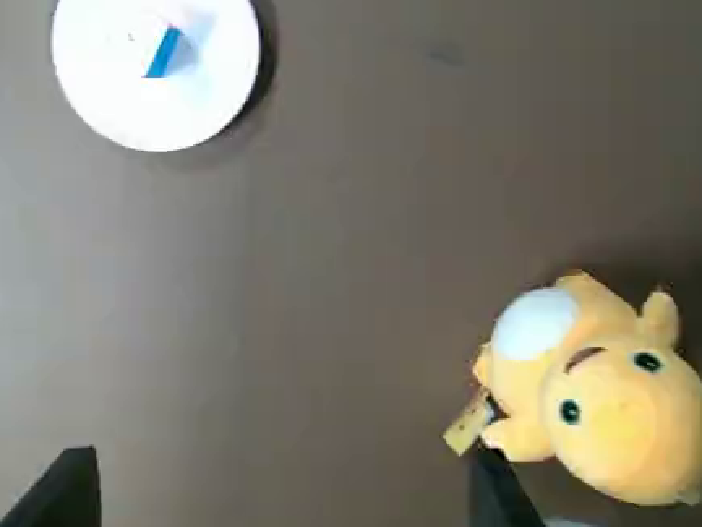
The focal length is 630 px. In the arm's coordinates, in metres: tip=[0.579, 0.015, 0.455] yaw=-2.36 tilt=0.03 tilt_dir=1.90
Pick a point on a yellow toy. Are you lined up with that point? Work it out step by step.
Yellow toy: at (594, 391)
Spot straight below the gripper: (323, 223)
Error right in the image ≈ 0.183 m
Error up in the image ≈ -0.088 m
Image right, in the arm's axes = (cos(yaw), sin(yaw)) = (cos(-2.36), sin(-2.36)) = (-0.710, -0.704)
Image up, in the arm's axes = (-sin(yaw), cos(yaw)) = (0.704, -0.710)
Move = error right · image right + error up · image up = 0.183 · (-0.710, -0.704) + (-0.088) · (0.704, -0.710) = (-0.192, -0.066) m
Target = tip + move = (0.579, 0.015) + (-0.192, -0.066) = (0.387, -0.051) m
Distance to move = √((-0.192)² + (-0.066)²) = 0.203 m
Lined up (within 0.02 m)? 0.203 ≥ 0.02, so no
